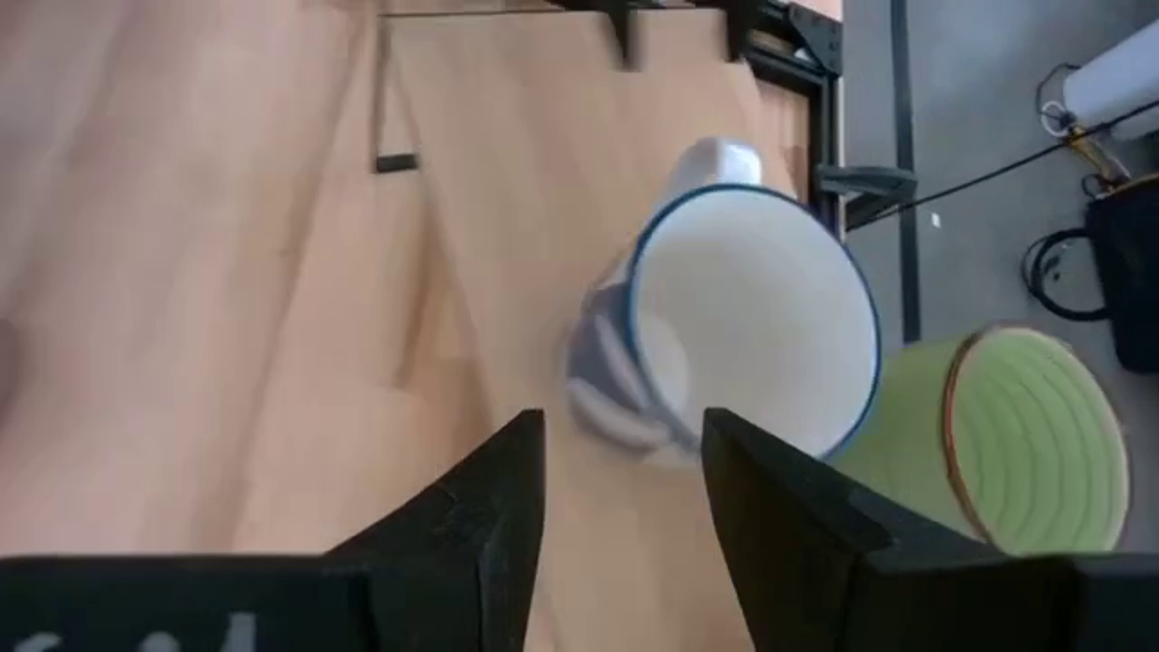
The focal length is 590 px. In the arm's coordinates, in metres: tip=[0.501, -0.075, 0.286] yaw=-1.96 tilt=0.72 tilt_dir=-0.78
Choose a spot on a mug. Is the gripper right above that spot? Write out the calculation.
Mug: pixel (730, 316)
Where the gripper would land: (447, 485)
Offset right in the image ≈ 0.060 m
Offset up in the image ≈ 0.048 m
Image right, in the arm's axes = (cos(yaw), sin(yaw)) = (cos(-1.96), sin(-1.96)) = (-0.379, -0.925)
Image up, in the arm's axes = (-sin(yaw), cos(yaw)) = (0.925, -0.379)
Move = offset right * image right + offset up * image up = 0.060 * (-0.379, -0.925) + 0.048 * (0.925, -0.379) = (0.022, -0.074) m
Goal = tip + move = (0.501, -0.075) + (0.022, -0.074) = (0.523, -0.149) m
Distance to move = sqrt(0.022^2 + (-0.074)^2) = 0.077 m
Lined up (within 0.02 m)? 0.077 >= 0.02, so no
